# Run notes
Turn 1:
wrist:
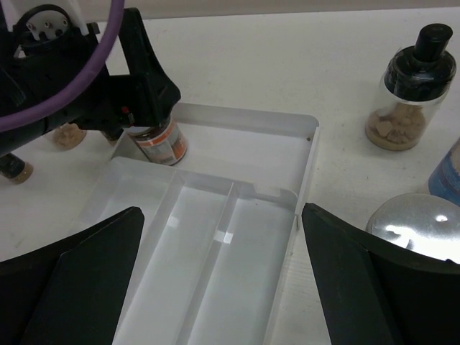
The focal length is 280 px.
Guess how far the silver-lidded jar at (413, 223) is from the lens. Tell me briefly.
About 0.161 m.
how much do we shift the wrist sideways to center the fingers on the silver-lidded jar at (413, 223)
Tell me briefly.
0.110 m to the right.
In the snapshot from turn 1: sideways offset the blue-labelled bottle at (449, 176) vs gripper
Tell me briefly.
Estimate: 0.192 m to the right.
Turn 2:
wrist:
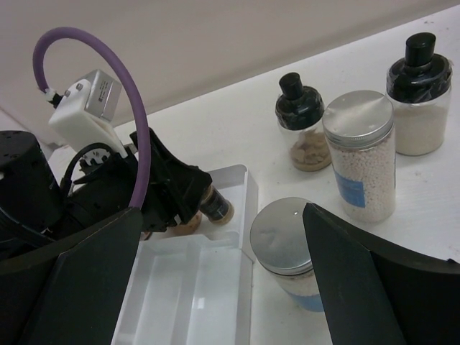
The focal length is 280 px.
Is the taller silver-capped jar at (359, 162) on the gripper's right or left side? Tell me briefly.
Right, that's it.
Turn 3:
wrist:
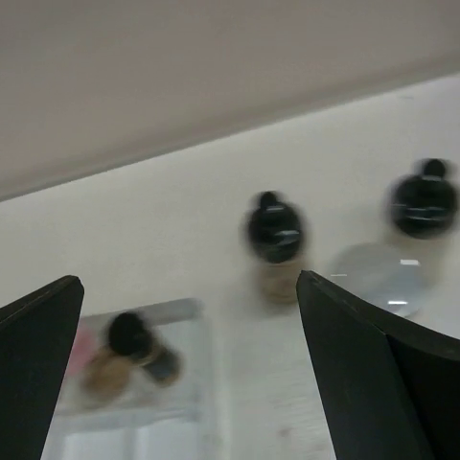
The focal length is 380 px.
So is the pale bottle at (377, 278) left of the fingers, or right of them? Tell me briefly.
Right, as far as I can tell.
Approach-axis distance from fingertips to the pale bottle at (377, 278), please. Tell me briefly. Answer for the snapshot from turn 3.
The pale bottle at (377, 278): 0.053 m.
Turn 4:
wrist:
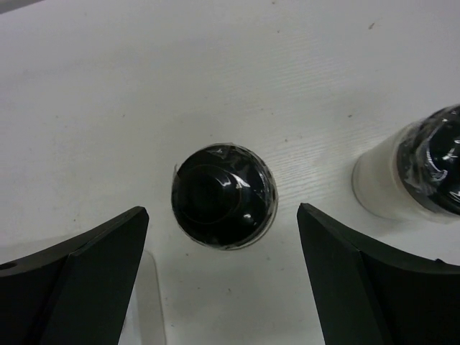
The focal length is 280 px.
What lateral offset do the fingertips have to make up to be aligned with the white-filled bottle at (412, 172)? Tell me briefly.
0.100 m to the right or so.
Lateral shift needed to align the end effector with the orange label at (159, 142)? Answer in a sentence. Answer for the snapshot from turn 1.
That's 0.085 m to the left.
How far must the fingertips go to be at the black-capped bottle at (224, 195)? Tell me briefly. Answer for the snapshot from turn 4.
0.030 m, roughly.
